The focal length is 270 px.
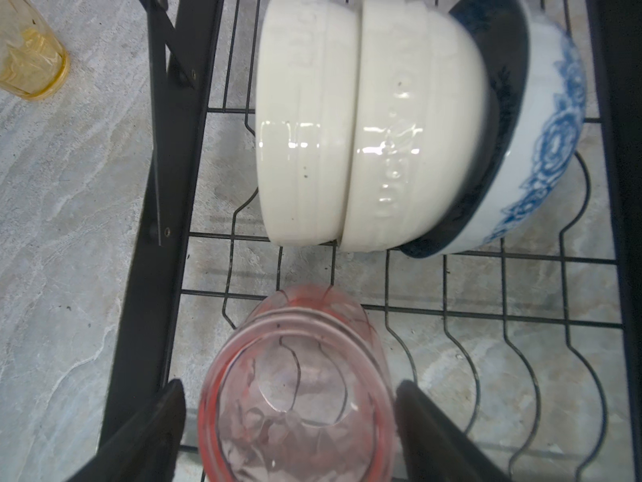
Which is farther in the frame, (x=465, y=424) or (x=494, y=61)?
(x=465, y=424)

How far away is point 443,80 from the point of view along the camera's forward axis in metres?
0.098

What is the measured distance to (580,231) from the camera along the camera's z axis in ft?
0.704

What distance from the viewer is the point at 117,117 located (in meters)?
0.216

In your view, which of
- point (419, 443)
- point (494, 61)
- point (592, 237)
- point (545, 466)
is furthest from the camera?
point (592, 237)

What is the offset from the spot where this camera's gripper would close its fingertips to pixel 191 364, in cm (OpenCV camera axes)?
(-8.2, 3.3, 9.3)

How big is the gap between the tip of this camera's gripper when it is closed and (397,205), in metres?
0.077

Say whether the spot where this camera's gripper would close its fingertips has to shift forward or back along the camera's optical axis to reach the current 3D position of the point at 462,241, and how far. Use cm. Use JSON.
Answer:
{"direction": "forward", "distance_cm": 2.9}

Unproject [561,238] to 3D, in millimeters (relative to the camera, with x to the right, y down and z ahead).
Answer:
(167, -1, 212)

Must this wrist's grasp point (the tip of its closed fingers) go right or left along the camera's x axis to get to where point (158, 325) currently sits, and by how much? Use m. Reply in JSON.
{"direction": "left", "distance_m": 0.085}

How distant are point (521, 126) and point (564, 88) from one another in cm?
2.1

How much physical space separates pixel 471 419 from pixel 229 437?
0.173 metres

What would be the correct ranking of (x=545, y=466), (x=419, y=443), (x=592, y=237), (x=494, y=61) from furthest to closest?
(x=592, y=237) > (x=545, y=466) > (x=494, y=61) > (x=419, y=443)

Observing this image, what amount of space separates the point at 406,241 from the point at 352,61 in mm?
75

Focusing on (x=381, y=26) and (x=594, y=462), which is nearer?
(x=381, y=26)

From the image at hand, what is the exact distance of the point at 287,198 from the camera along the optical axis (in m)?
0.105

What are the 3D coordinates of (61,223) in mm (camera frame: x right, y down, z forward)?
(-216, -14, 199)

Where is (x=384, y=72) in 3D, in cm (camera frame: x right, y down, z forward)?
(2.1, -5.3, 9.4)

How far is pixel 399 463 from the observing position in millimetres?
181

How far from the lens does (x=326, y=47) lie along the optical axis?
9.4cm

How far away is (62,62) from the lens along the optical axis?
0.216m

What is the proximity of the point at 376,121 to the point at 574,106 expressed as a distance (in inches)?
2.68

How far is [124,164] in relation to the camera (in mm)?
210

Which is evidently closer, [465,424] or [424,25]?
[424,25]

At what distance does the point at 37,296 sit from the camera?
0.189 m

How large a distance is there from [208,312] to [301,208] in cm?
13.0

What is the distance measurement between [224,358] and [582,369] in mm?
235
